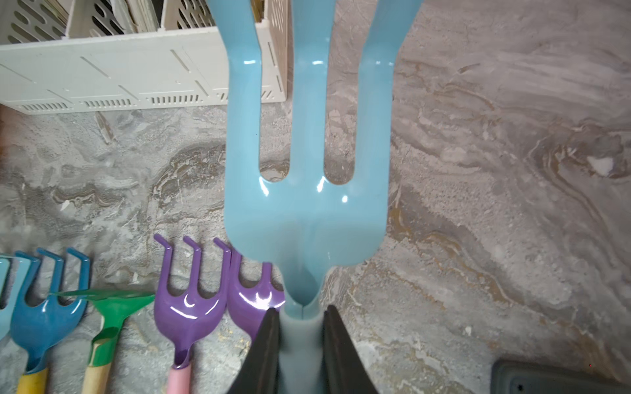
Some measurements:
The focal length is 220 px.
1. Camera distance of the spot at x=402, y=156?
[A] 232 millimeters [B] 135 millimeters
A
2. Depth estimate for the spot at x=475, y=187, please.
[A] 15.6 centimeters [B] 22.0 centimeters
B
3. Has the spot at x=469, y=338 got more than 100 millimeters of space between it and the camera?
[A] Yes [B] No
A
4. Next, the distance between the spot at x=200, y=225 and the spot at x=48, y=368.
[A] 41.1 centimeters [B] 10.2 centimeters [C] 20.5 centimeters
C
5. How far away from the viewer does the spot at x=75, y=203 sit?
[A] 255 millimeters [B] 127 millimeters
A
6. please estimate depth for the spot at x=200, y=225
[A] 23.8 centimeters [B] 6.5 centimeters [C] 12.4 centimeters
A
